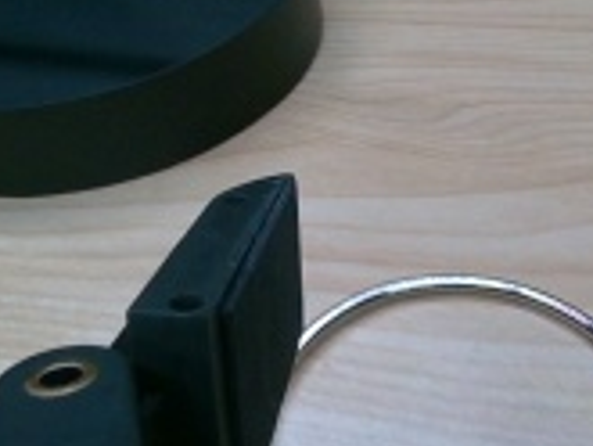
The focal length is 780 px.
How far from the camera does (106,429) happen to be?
0.209 ft

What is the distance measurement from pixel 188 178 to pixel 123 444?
167mm

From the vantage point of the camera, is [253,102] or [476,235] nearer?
[476,235]

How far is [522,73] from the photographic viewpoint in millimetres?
236

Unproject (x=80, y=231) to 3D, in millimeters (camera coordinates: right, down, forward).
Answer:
(-55, 2, 217)

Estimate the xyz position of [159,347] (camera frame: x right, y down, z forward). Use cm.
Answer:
(-1.2, 1.1, 7.4)

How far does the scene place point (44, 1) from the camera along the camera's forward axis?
12.21 inches

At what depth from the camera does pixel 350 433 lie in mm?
160

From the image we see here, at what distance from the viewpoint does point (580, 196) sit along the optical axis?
7.68 inches

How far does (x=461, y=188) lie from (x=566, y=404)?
0.07 metres

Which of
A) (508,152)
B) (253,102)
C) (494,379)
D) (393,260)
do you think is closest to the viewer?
(494,379)

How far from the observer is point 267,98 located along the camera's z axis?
23.9 centimetres

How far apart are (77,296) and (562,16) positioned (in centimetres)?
17.8

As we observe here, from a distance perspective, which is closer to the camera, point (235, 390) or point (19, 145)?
point (235, 390)

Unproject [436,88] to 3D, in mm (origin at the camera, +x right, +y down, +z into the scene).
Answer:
(44, -42, 238)

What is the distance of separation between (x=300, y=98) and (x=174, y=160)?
44mm

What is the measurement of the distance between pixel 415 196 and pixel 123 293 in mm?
76

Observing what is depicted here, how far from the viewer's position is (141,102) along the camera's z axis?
21.4 cm

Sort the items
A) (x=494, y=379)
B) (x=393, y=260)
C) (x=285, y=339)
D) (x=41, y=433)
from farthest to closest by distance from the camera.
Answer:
1. (x=393, y=260)
2. (x=494, y=379)
3. (x=285, y=339)
4. (x=41, y=433)

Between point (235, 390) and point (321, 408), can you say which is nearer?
point (235, 390)

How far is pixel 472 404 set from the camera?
15.9 cm

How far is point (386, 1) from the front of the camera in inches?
11.04

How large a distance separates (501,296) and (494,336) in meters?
0.01
